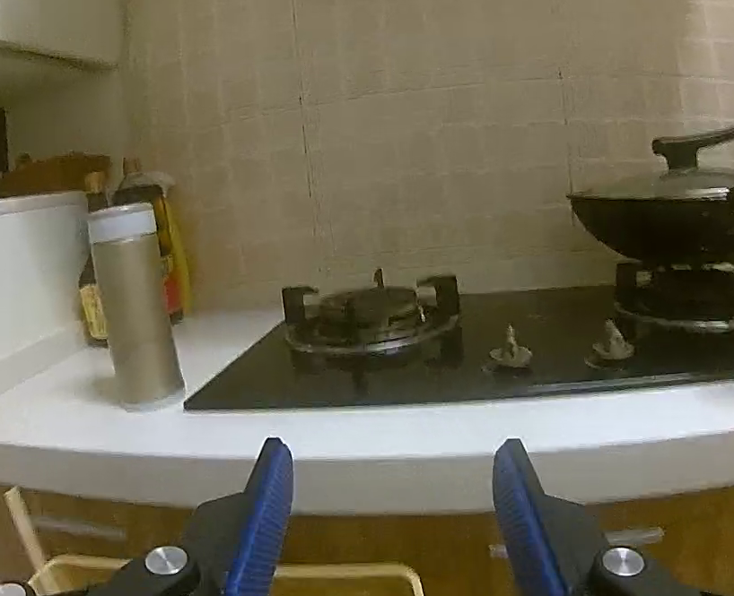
Q: Out of the spot at pixel [445, 514] and the spot at pixel [292, 244], which is closer in?
A: spot at pixel [445, 514]
Q: What distance is the spot at pixel [218, 450] from the camera at, in cm? Round it. Just the number.
A: 42
Q: Which of the two, the spot at pixel [313, 384] or the spot at pixel [248, 192], is further from the camera?
A: spot at pixel [248, 192]
Q: Compute the depth of the spot at pixel [306, 11] in camera coordinates. (Unit: cm) Round it. Just the number.
A: 89
Q: How far from the camera would you say the spot at pixel [319, 38] is, in cm? Round it. Just the number.
A: 90
